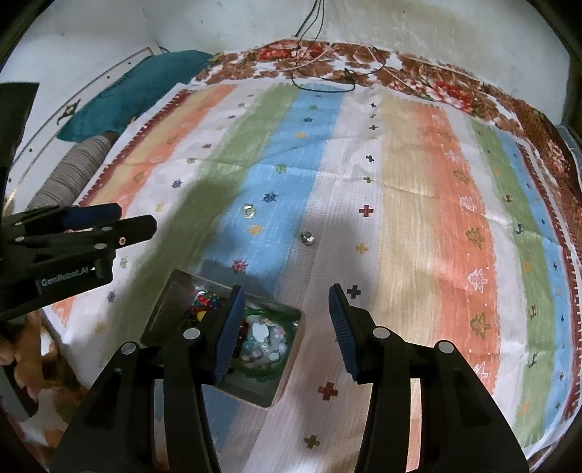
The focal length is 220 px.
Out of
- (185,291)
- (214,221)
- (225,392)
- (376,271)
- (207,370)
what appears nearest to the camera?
(207,370)

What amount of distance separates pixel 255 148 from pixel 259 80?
1.288 ft

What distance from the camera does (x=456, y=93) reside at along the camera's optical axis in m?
0.474

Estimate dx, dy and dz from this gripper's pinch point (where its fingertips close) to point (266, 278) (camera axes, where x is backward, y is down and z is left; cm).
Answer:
(-13.6, 1.2, 2.9)

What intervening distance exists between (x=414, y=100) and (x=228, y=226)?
606 mm

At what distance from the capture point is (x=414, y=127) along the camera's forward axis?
40.5 cm

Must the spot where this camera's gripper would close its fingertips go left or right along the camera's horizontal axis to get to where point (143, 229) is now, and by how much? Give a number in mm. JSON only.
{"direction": "left", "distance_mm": 102}

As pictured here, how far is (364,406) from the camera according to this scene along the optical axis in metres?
0.169

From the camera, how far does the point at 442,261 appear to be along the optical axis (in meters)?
0.249

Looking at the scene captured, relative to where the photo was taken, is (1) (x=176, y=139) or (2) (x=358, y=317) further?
(1) (x=176, y=139)

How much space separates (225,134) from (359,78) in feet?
1.523

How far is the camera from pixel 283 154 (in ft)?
1.233

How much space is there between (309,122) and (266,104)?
0.144 metres

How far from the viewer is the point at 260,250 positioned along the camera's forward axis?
286mm

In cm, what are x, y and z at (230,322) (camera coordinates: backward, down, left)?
(-9.2, 3.8, 2.7)

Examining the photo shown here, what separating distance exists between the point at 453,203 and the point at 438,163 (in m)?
0.102

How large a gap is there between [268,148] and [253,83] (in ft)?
1.269

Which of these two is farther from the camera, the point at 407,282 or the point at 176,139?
the point at 176,139

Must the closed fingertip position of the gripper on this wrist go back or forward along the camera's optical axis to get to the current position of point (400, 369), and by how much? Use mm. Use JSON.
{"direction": "back", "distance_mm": 72}

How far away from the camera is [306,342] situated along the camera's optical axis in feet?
0.722

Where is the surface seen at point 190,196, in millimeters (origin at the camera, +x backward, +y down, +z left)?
(-348, -70, 169)

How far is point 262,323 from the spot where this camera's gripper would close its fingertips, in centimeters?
11.4

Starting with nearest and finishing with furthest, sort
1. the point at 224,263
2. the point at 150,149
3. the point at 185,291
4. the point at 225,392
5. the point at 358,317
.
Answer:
the point at 358,317 < the point at 225,392 < the point at 185,291 < the point at 224,263 < the point at 150,149

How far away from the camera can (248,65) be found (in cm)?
65.7

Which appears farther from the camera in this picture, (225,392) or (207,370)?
(225,392)

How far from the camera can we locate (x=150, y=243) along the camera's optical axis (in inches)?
11.78

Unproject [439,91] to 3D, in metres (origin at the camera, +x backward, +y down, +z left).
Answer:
(-0.489, -0.474, -0.483)
